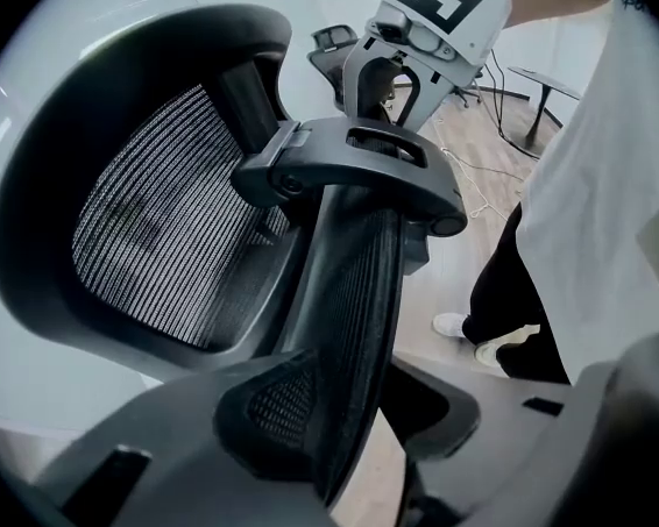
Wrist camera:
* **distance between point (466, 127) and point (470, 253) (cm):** 150.2
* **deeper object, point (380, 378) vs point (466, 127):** point (466, 127)
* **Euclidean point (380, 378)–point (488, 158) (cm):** 178.1
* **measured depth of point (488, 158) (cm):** 96.8
